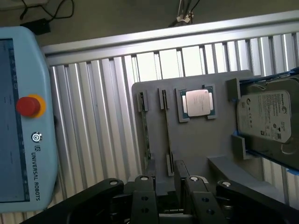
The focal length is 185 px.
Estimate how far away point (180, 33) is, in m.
0.319
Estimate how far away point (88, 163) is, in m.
0.332
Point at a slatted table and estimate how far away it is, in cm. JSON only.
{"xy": [94, 117], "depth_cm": 33.0}
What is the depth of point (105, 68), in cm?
32.6
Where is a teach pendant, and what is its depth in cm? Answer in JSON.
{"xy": [23, 117], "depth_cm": 28.7}
